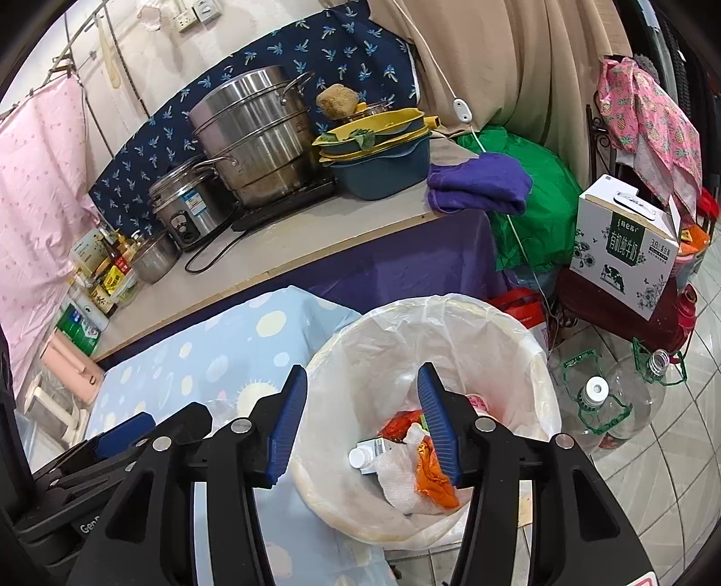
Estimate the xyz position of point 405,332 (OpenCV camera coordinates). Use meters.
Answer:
(0.051, 0.035, 0.326)

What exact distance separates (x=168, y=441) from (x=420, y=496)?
331mm

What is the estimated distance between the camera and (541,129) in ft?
2.264

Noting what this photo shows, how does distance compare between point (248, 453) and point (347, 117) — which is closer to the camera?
point (248, 453)

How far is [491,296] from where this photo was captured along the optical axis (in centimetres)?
70.3

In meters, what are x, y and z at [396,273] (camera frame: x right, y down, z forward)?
(0.076, -0.066, 0.617)

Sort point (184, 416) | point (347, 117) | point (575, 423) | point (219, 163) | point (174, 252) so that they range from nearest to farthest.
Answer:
point (184, 416)
point (575, 423)
point (219, 163)
point (347, 117)
point (174, 252)

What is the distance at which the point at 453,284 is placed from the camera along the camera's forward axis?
656 mm

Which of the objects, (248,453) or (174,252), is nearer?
(248,453)

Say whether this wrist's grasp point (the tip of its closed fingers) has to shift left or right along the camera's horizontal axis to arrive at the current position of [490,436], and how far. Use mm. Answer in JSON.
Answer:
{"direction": "right", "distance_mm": 36}

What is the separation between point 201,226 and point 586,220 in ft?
3.338

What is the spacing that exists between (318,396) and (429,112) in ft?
2.735

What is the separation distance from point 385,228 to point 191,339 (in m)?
0.408

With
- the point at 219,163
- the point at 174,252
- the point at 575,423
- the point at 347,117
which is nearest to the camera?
the point at 575,423

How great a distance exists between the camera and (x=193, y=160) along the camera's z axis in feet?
2.107

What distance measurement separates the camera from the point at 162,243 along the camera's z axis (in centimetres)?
71.3

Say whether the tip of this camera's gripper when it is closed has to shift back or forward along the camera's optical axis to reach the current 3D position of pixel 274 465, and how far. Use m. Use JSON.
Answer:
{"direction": "back", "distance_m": 0.062}

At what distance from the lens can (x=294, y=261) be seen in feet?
1.521

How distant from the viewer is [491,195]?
0.378 metres

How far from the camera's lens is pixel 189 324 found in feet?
1.720

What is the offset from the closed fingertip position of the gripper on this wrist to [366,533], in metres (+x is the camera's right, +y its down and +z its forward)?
(0.002, 0.136, 0.028)

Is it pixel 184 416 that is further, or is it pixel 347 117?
pixel 347 117

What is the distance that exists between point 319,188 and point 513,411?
0.558 meters

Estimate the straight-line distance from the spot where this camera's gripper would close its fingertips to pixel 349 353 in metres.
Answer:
0.194

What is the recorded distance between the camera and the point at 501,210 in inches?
15.42

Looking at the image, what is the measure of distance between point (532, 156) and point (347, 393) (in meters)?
0.778

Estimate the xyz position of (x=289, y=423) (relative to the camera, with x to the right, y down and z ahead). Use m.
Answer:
(-0.026, 0.042, 0.090)
